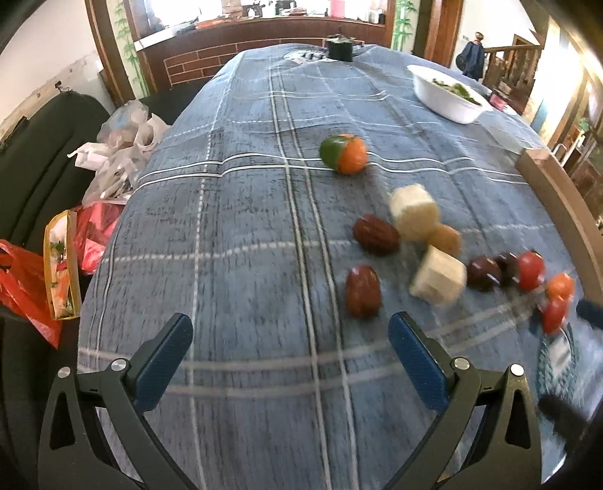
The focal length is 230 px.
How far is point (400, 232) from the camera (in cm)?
14.0
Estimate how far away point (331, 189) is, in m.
0.174
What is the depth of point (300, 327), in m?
0.122
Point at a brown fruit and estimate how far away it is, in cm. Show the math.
Pixel: (375, 235)
Edge pixels: (367, 251), (385, 221)
Span in the image = sqrt((385 - 367)**2 + (251 - 221)**2) = 35 px
Physical span ~ 2.2 cm
Distance from the camera = focal length * physical span / span in the image = 230 * 2.2 / 35 = 14.5 cm
